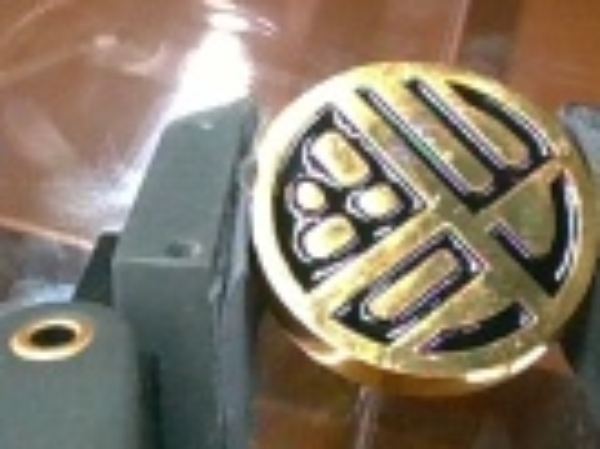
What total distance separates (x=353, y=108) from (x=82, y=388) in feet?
0.119

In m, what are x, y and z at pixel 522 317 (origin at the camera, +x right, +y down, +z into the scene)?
(0.019, 0.008, 0.082)

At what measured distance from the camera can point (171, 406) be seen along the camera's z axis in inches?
3.02

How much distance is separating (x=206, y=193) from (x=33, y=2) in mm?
142

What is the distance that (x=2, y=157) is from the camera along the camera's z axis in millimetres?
193

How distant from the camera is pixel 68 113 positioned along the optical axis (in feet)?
0.647

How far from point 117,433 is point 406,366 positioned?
0.087 feet

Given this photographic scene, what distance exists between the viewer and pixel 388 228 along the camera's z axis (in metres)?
0.084

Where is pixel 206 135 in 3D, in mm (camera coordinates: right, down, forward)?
(-9, -9, 93)

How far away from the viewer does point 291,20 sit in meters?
0.207

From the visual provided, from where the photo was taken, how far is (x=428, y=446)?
172mm

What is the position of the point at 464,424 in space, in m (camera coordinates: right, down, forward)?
(0.029, 0.035, 0.173)

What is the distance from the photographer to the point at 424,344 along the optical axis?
8.1cm

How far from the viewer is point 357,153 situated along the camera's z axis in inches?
3.43

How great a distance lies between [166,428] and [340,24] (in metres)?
0.144

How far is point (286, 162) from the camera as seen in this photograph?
8.8 cm
